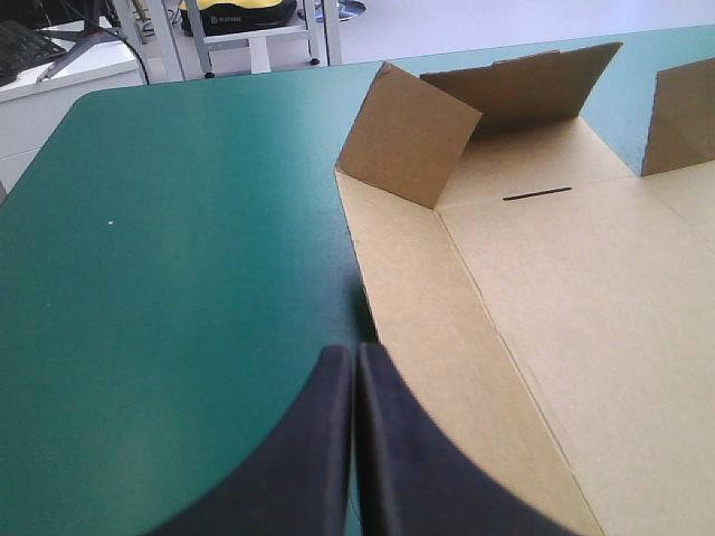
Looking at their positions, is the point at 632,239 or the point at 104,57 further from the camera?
the point at 104,57

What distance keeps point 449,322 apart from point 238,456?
0.472 ft

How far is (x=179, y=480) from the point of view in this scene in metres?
0.294

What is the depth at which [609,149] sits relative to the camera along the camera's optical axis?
0.518 m

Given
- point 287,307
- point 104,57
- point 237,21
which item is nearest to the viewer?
point 287,307

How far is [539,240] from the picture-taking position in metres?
0.420

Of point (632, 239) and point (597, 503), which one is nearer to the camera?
point (597, 503)

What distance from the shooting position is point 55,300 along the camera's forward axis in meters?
0.413

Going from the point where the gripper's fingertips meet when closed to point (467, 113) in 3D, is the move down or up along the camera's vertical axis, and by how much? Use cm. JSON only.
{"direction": "up", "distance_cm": 12.5}

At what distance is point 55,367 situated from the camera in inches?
14.26

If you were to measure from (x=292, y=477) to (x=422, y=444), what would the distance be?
0.020m

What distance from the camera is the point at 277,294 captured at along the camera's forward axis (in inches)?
15.74

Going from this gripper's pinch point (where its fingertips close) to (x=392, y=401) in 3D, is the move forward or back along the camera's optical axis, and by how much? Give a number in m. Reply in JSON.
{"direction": "back", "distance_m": 0.029}

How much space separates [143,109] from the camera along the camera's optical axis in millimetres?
677

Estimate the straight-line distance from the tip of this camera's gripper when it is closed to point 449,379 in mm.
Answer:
190

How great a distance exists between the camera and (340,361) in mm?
106

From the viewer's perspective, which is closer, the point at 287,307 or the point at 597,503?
the point at 597,503

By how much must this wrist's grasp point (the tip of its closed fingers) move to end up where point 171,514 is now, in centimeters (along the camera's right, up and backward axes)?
(-9.3, -10.6, -16.0)

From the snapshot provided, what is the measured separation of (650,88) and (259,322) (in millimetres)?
506

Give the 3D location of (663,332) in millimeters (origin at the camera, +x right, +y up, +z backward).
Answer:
(190, -56, -343)

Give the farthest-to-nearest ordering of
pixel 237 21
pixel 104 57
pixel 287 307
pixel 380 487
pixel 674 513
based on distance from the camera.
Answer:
pixel 237 21
pixel 104 57
pixel 287 307
pixel 674 513
pixel 380 487

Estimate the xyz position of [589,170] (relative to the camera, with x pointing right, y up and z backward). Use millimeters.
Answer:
(208, 62, -491)

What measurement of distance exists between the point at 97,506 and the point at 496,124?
0.432m

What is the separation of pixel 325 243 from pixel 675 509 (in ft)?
0.915

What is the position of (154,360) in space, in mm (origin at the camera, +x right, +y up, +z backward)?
(-129, -78, -361)

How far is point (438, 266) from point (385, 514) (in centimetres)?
33.2

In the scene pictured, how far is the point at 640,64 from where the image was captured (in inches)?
26.21
